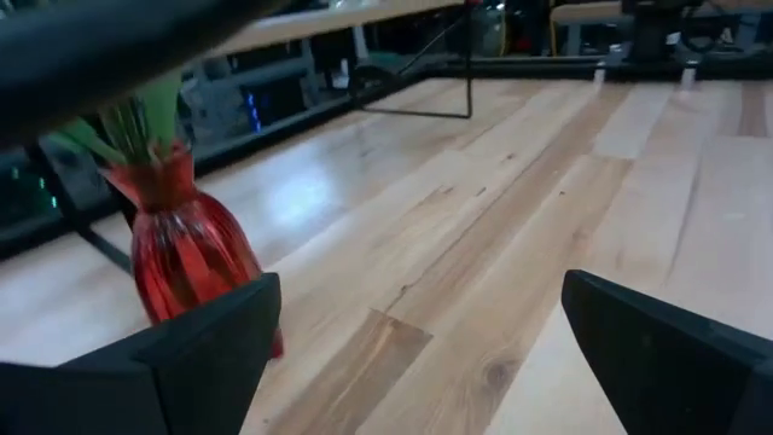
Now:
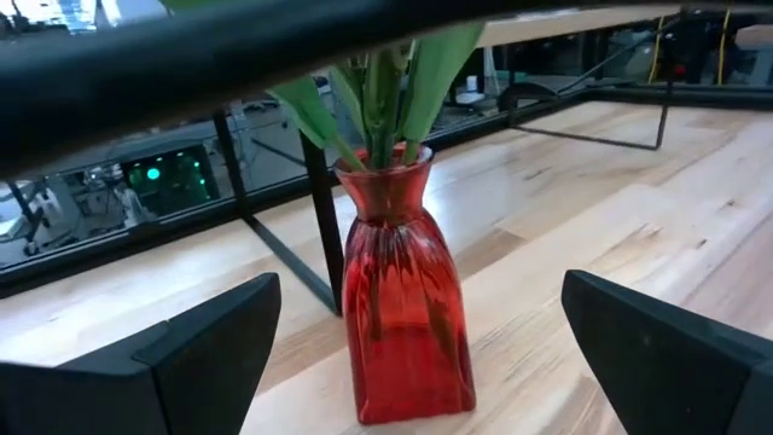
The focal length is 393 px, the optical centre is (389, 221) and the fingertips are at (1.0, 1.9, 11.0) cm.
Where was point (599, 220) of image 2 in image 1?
[411, 184]
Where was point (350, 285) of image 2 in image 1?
[140, 272]
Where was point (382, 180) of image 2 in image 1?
[145, 174]
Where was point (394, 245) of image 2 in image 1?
[173, 229]
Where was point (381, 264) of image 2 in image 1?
[163, 248]
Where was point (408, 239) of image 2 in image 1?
[186, 222]
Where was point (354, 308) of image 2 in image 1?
[148, 292]
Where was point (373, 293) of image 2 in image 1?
[162, 275]
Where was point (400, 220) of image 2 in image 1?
[175, 207]
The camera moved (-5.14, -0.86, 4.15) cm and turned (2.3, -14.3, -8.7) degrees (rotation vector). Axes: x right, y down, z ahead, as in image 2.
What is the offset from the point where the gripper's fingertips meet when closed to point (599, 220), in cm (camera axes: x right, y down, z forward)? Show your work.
In image 1: (411, 184)
Lens distortion: small
Corrected for the turn = (411, 184) rotated by (-2.3, 14.3, 8.7) degrees = (517, 210)
Shift in x = 517 − 599 = -82 px
Pixels from centre = 517 − 389 = 128 px
Depth = (focal length × move right − pixels from centre × move ahead) / shift = (393 × (-5.14) − 128 × 4.15) / (-82) = (-2020.02 − 531.2) / (-82) = -2551.22 / (-82) = 31.1 cm
Right of the camera ≈ 16.8 cm
Down from the camera ≈ 0.0 cm
From the fingertips = (right, down, depth) − fingertips = (16.8, 0.0, 31.1) − (1.0, 1.9, 11.0) = (15.8, -1.9, 20.1) cm
Is that point where the fingertips would close? no
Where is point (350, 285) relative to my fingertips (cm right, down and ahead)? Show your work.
In image 1: (140, 272)
Lens distortion: small
Corrected for the turn = (140, 272) rotated by (-2.3, 14.3, 8.7) degrees = (255, 254)
Shift in x = 255 − 350 = -95 px
Pixels from centre = 255 − 389 = -134 px
Depth = (focal length × move right − pixels from centre × move ahead) / shift = (393 × (-5.14) − (-134) × 4.15) / (-95) = (-2020.02 − (-556.1)) / (-95) = -1463.92 / (-95) = 15.4 cm
Right of the camera = (x − centre x) × depth / focal length = (350 − 389) × 15.4 / 393 = -1.5 cm
Down from the camera = (y − centre y) × depth / focal length = (285 − 221) × 15.4 / 393 = 2.5 cm
From the fingertips = (right, down, depth) − fingertips = (-1.5, 2.5, 15.4) − (1.0, 1.9, 11.0) = (-2.5, 0.6, 4.4) cm
Is that point where the fingertips would close? no
